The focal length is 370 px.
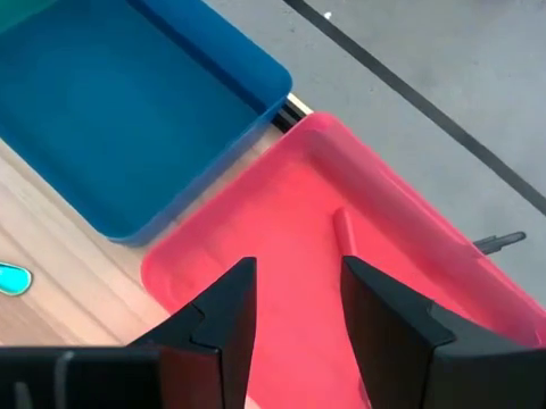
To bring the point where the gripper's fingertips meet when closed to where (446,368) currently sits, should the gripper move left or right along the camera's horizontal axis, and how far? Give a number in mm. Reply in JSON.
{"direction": "right", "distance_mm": 17}

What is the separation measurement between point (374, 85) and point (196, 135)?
1.331 meters

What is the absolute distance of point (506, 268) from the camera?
1.340m

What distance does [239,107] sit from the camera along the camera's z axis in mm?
343

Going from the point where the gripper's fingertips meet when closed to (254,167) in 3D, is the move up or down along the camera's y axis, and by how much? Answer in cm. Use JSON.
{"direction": "up", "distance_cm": 4.7}

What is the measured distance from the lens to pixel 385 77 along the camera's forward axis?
4.988 ft

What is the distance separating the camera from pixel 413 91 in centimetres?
152.5

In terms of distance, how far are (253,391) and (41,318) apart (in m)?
0.161

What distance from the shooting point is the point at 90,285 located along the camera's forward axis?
0.272 metres

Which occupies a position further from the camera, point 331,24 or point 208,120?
point 331,24

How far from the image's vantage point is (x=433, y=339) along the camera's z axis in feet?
0.199

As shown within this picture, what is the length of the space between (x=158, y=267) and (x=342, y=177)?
17.0 cm

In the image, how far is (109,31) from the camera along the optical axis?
1.140 feet

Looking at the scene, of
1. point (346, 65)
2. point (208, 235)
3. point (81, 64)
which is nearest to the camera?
point (208, 235)

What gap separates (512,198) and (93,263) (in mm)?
1593

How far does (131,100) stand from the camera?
0.328 m

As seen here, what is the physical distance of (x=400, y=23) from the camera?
5.384ft

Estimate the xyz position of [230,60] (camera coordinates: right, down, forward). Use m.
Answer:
(-0.038, -0.127, 0.324)

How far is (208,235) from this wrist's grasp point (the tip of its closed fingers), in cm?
20.0

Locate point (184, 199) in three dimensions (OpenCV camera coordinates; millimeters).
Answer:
(-66, -4, 277)

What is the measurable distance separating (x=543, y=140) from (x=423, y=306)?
6.276 ft

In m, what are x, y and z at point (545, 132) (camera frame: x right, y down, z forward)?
(1.186, -0.315, 1.604)

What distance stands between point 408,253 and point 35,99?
13.73 inches

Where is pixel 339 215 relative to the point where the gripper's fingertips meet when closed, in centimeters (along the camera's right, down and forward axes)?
(4.9, -1.0, 21.5)

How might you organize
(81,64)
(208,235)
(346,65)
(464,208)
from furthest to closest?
(346,65) → (464,208) → (81,64) → (208,235)

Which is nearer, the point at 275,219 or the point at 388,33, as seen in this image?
the point at 275,219

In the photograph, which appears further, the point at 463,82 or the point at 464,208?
the point at 463,82
